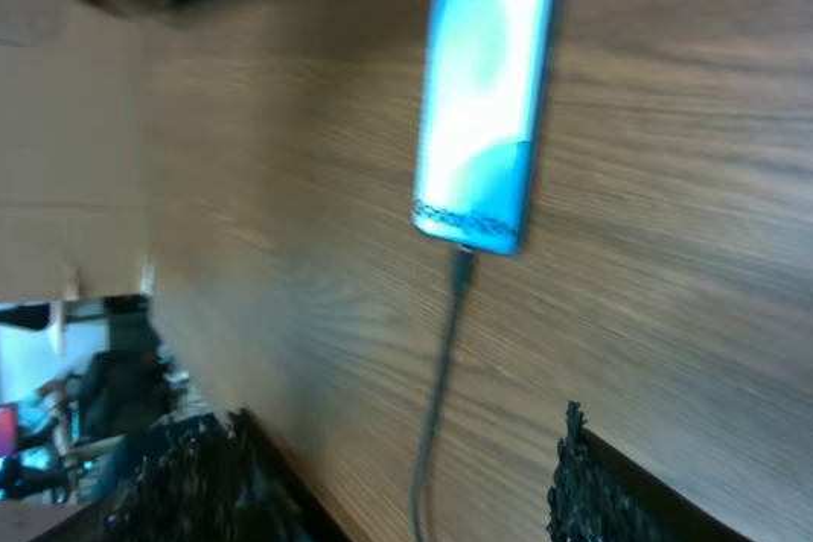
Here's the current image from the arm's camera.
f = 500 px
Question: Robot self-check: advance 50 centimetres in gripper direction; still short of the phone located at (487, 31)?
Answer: no

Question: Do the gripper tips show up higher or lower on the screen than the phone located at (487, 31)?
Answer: lower

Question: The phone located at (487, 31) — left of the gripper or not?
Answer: no

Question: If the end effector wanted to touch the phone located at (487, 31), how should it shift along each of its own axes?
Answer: 4.0 centimetres right / 7.7 centimetres up / 19.8 centimetres forward

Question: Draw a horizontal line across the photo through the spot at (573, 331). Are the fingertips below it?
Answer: yes

